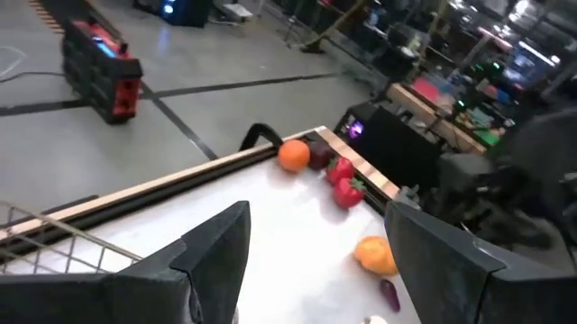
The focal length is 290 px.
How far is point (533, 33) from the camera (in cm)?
334.7
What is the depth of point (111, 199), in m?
0.422
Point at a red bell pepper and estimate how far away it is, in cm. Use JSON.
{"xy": [339, 169], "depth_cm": 70.0}
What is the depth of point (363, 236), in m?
0.642
